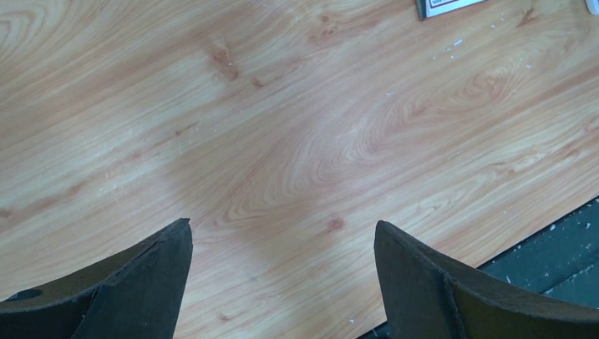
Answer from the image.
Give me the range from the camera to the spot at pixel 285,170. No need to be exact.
Approx. 31 cm.

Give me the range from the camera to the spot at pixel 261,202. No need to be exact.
Approx. 31 cm.

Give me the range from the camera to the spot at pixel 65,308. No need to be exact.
Approx. 6 cm.

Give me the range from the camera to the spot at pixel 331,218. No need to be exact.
Approx. 33 cm.

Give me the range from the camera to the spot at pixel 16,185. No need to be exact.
Approx. 27 cm.

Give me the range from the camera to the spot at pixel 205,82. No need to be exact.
Approx. 29 cm.

